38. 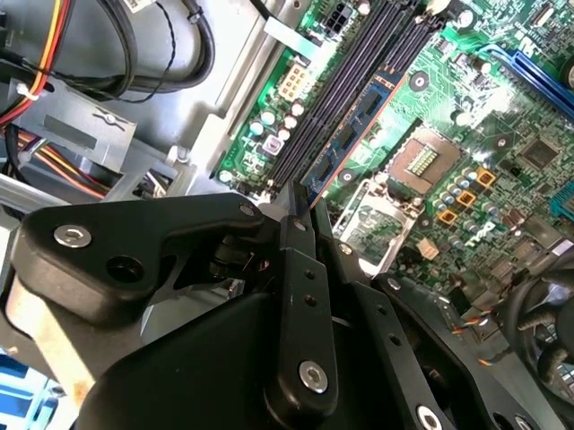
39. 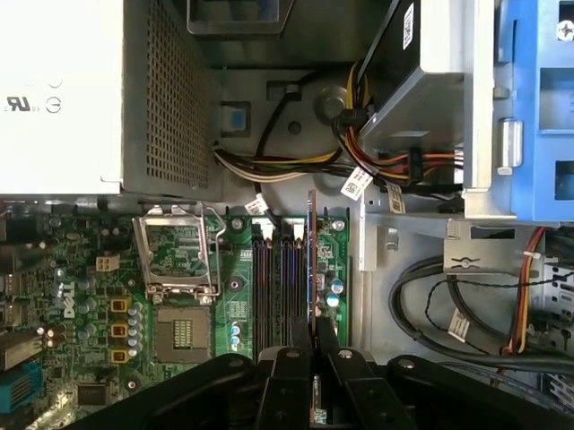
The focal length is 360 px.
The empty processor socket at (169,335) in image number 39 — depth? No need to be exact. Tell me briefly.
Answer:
The depth is 25 centimetres.
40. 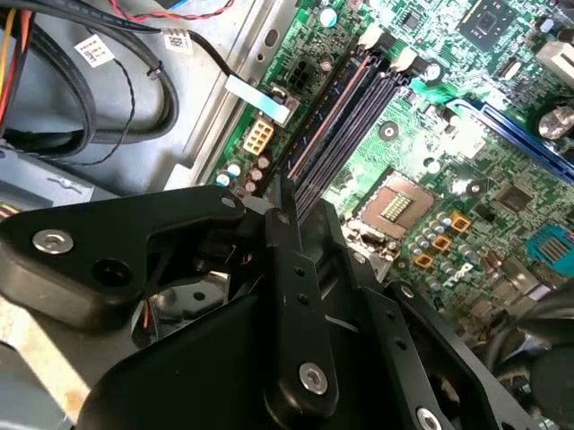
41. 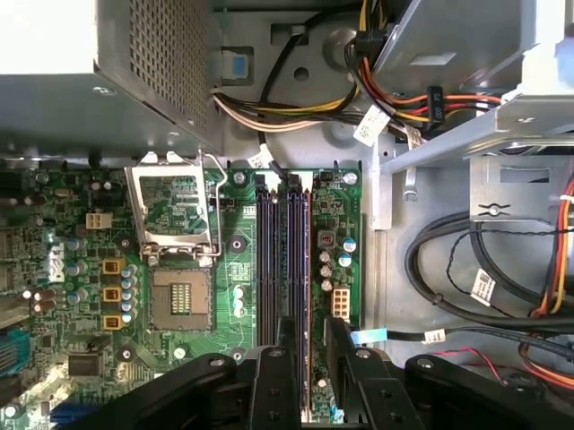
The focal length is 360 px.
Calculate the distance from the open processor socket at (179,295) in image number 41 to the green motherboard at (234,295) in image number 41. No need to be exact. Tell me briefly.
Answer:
About 4 centimetres, straight-line.
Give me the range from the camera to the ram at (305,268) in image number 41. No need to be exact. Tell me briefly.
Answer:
About 21 centimetres from the camera.
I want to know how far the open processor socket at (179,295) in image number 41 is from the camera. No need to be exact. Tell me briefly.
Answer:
Maybe 24 centimetres.
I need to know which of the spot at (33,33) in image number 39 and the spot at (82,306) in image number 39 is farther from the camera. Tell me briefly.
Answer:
That would be the spot at (82,306) in image number 39.
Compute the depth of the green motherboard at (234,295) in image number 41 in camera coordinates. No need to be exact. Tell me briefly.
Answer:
It's roughly 23 centimetres from the lens.
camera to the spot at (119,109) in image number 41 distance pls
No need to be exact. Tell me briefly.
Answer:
Its depth is about 12 centimetres.
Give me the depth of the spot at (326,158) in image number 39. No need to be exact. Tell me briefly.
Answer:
The camera is 25 centimetres from the spot at (326,158) in image number 39.
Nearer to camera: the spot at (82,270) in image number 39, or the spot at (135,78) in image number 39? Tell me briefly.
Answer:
The spot at (135,78) in image number 39 sits closer.
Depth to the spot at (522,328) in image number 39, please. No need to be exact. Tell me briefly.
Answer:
Approximately 20 centimetres.
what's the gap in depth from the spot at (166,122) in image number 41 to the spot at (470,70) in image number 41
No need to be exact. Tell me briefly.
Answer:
Something like 4 centimetres.
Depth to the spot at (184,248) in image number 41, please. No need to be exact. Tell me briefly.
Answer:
About 23 centimetres.
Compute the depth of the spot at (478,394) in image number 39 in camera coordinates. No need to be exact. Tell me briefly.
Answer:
The camera is 9 centimetres from the spot at (478,394) in image number 39.
